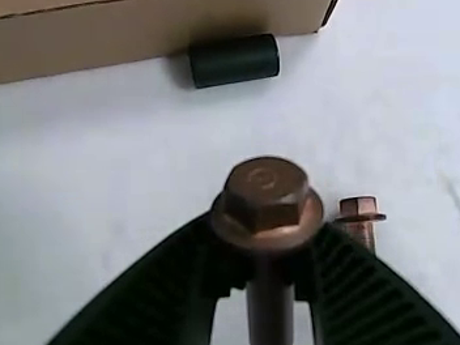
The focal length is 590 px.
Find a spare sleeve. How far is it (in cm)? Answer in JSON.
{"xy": [235, 62], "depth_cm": 28.5}
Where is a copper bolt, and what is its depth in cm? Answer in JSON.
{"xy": [265, 290], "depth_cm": 12.3}
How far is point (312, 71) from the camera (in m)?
0.303
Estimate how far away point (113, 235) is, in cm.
26.3
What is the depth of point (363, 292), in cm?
10.2
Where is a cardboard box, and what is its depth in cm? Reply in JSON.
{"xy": [123, 32], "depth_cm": 26.7}
